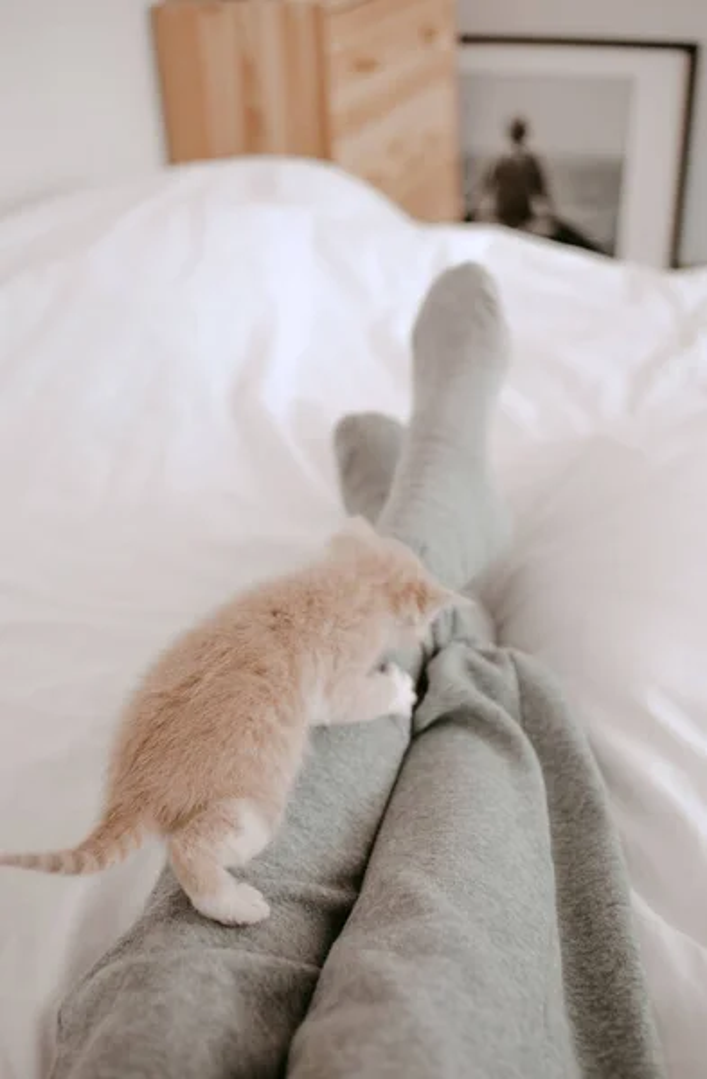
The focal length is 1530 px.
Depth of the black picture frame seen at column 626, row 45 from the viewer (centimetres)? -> Roughly 311.2 centimetres from the viewpoint.
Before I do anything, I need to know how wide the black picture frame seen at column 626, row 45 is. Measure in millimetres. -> About 520 millimetres, judging by the image.
